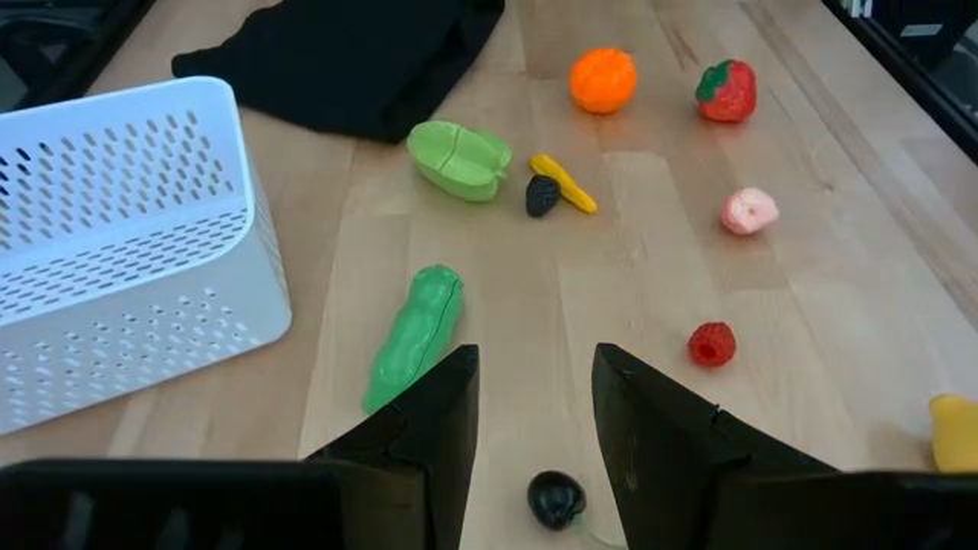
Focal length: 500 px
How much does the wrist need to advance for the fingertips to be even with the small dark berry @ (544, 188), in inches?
Along the tool axis, the small dark berry @ (544, 188) sits beyond the tool tip by 9.1in.
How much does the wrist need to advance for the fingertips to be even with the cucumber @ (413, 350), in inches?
Along the tool axis, the cucumber @ (413, 350) sits beyond the tool tip by 4.7in.
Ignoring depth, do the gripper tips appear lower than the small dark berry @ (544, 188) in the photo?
Yes.
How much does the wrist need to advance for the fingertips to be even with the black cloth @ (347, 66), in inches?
Along the tool axis, the black cloth @ (347, 66) sits beyond the tool tip by 13.8in.
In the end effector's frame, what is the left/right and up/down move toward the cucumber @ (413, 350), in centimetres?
Aligning the claw with the cucumber @ (413, 350) in gripper coordinates takes 5.0cm left and 6.0cm down.
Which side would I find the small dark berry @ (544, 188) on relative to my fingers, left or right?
Compared with the jaws, the small dark berry @ (544, 188) is off to the right.
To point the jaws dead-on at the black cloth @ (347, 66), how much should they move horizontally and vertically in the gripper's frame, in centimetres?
To line the gripper up with the black cloth @ (347, 66) in its own frame, it should move 13.3cm left and 8.3cm up.
